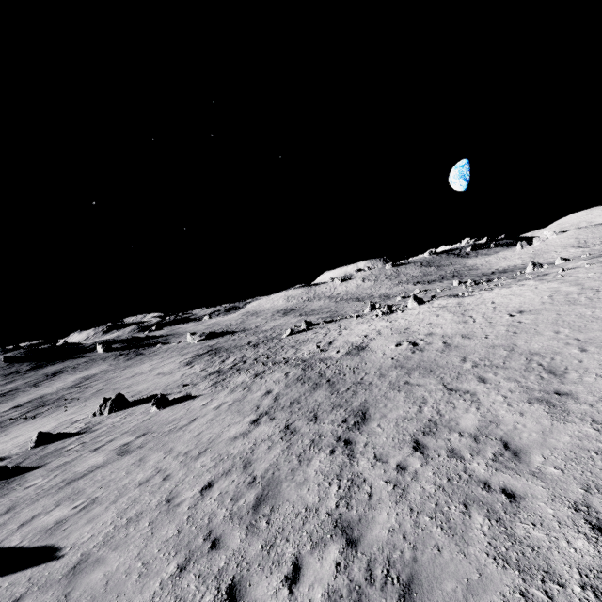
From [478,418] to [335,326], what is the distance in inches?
1192

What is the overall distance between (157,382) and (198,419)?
19.0 meters

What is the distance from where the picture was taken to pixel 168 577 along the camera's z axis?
5695mm

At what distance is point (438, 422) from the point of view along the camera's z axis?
8.46 m

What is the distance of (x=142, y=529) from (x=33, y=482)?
8.84m

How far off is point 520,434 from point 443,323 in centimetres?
1307

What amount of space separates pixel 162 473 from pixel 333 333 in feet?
75.6

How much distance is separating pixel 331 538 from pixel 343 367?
11086 mm

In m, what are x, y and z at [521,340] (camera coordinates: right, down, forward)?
(8.97, 1.63, 12.24)

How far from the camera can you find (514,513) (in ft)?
16.8

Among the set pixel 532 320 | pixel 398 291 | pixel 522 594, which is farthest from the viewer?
pixel 398 291

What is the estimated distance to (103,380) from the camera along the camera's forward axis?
40094 millimetres

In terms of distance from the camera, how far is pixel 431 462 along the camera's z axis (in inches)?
273

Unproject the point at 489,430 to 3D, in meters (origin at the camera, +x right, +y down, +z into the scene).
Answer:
(4.67, 3.20, 7.46)

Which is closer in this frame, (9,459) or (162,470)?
(162,470)

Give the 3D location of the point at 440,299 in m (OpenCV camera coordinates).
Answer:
(14.20, -0.14, 30.59)

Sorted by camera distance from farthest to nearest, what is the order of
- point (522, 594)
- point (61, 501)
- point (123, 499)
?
1. point (61, 501)
2. point (123, 499)
3. point (522, 594)

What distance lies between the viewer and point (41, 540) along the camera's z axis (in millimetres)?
7871

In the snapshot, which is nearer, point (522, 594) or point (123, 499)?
point (522, 594)

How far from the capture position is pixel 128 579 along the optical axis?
587cm

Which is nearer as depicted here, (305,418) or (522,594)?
(522,594)

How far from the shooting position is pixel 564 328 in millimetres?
11977

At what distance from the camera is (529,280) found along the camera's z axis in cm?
2259
